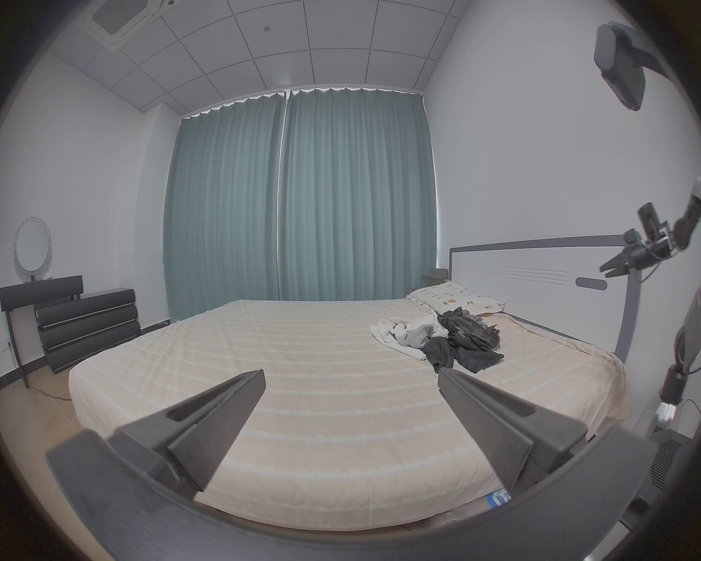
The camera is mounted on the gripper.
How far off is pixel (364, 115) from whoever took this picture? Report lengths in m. About 1.76 meters.
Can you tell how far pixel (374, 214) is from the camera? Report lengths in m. 1.90 meters or so.
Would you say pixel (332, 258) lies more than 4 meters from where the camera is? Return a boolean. False
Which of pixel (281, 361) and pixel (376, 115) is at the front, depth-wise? Pixel (281, 361) sits closer.
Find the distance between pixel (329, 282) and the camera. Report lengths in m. Somewhere near 1.95 meters.
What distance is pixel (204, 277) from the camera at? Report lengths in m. The depth is 1.89 meters.
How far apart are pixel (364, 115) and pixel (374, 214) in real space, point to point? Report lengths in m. Roughly 1.23 meters in a straight line.
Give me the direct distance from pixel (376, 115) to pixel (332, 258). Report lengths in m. Close to 1.77 meters.
